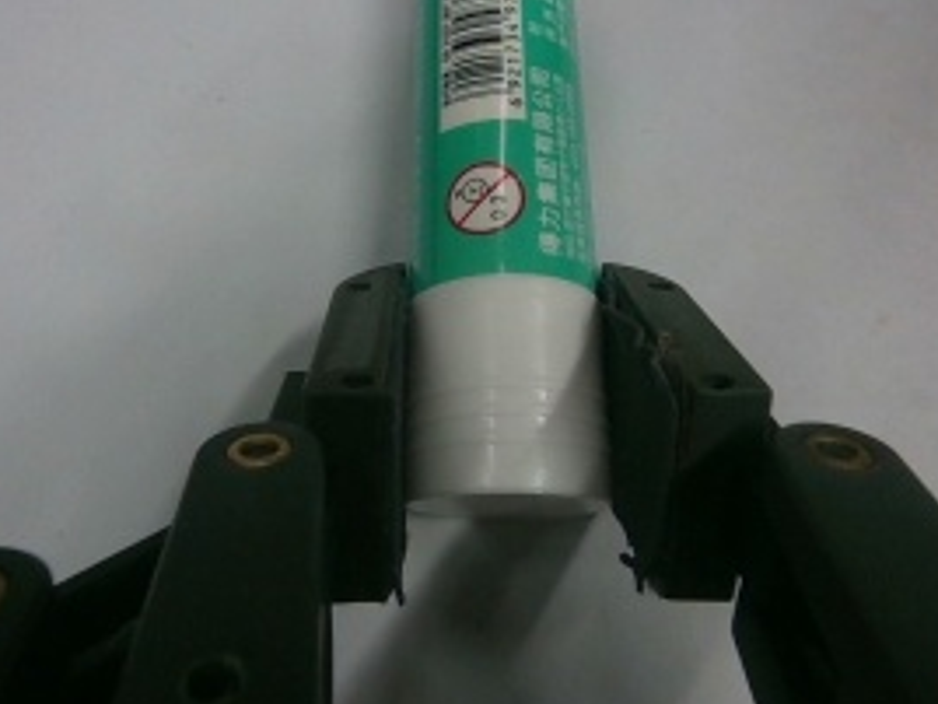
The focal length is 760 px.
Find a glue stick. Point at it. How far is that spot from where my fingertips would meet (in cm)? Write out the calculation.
Where the fingertips would meet: at (499, 348), depth ≈ 11.2 cm
Glue stick: at (505, 418), depth ≈ 7.6 cm
Forward = object depth - fingertip depth = 7.6 - 11.2 = -3.6 cm
Right of the fingertips ≈ -0.3 cm
Down from the fingertips ≈ 0.5 cm
Total distance = sqrt(forward^2 + right^2 + down^2) = sqrt((-3.6)^2 + (-0.3)^2 + 0.5^2) = 3.6 cm
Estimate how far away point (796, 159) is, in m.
0.121
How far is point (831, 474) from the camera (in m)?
0.062
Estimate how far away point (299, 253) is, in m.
0.116
